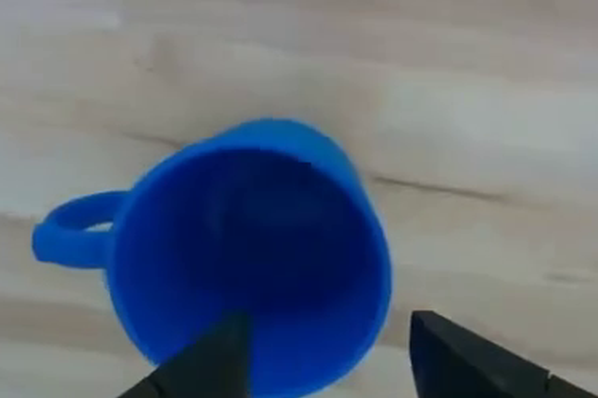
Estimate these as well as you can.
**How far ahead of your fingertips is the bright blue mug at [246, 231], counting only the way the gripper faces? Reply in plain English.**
Measured along the approach axis, the fingertips are short of the bright blue mug by 12.8 cm.

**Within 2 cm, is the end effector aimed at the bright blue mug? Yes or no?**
no

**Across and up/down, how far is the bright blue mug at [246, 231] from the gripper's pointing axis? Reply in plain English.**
The alignment correction needed for the bright blue mug at [246, 231] in the end effector's frame is 3.4 cm left and 2.1 cm down.

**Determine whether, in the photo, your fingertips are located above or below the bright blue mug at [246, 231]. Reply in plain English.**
The fingertips appear below the bright blue mug at [246, 231] in the photo.

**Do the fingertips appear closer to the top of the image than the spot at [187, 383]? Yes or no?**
Yes.

